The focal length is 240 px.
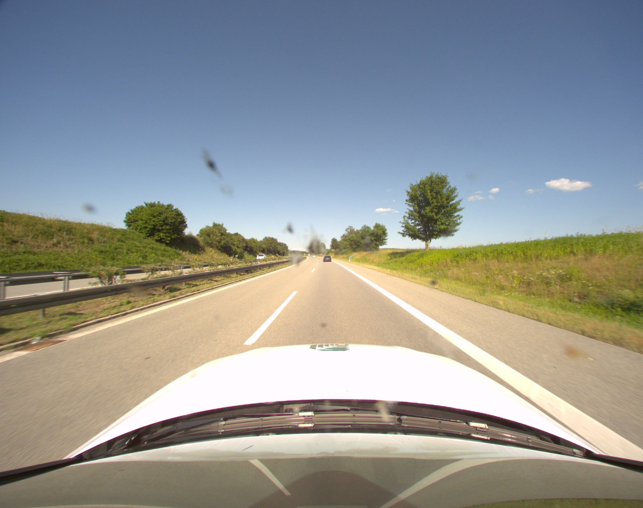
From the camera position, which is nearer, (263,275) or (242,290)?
(242,290)

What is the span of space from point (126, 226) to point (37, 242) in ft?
60.3

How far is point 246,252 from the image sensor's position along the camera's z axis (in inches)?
2991

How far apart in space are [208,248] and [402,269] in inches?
1716

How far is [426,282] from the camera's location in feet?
40.1

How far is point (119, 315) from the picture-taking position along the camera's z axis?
6285mm

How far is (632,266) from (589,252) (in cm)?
277

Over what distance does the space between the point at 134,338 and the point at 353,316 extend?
4.61 meters

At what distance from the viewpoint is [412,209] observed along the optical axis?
3065 cm

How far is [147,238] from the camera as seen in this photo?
37.2 metres

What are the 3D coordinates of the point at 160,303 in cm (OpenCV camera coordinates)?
(-541, 166, 789)

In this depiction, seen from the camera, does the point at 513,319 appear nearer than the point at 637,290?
Yes

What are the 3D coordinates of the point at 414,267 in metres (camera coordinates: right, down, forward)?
(9.09, 1.48, 24.78)

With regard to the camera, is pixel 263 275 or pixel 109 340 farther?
pixel 263 275

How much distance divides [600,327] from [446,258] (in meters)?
17.4

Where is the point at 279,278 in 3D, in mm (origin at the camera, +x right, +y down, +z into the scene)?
(-3251, 1786, 16724)

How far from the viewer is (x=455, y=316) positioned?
5840 millimetres

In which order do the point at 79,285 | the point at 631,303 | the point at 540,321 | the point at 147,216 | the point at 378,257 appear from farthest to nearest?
1. the point at 378,257
2. the point at 147,216
3. the point at 79,285
4. the point at 631,303
5. the point at 540,321

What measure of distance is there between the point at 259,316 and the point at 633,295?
34.4ft

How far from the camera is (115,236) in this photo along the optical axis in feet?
100.0

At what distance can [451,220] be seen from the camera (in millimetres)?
30737

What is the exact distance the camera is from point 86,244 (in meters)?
25.2

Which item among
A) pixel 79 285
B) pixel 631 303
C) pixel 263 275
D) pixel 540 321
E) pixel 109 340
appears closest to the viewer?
pixel 109 340
